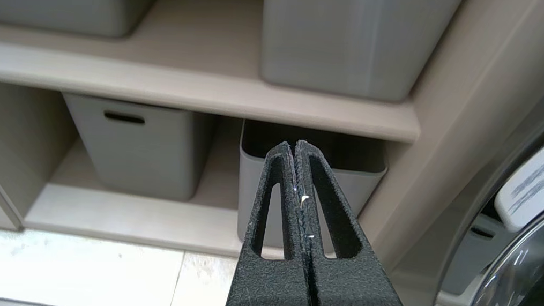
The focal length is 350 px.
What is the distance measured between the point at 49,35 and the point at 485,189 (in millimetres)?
643

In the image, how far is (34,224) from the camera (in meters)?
0.765

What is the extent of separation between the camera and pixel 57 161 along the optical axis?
2.800 feet

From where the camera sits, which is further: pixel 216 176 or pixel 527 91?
pixel 216 176

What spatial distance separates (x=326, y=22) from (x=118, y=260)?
2.169 feet

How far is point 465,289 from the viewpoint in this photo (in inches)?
13.76

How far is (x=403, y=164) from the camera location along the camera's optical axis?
54.7 centimetres

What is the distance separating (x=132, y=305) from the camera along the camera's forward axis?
2.311ft

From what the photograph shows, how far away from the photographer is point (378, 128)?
0.506 meters

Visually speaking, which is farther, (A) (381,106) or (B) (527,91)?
(A) (381,106)

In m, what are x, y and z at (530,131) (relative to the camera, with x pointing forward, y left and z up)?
(0.313, -0.229, 0.019)

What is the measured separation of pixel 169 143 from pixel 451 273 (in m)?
0.529

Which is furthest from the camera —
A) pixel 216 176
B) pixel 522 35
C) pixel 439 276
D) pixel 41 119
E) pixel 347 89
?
pixel 216 176

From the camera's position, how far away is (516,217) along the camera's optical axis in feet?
0.952

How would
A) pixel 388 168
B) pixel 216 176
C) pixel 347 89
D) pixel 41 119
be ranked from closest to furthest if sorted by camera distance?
1. pixel 347 89
2. pixel 388 168
3. pixel 41 119
4. pixel 216 176

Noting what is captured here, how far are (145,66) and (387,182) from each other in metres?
0.434

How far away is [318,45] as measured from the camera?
1.550 feet

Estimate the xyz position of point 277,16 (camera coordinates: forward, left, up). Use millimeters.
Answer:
(448, -6, 174)

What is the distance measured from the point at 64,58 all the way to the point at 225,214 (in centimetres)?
48.6

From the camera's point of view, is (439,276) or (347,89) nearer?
(439,276)

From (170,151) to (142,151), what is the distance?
0.060m

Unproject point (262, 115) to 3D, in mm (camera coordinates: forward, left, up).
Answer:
(501, 15, 54)

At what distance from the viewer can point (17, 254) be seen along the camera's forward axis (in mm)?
740
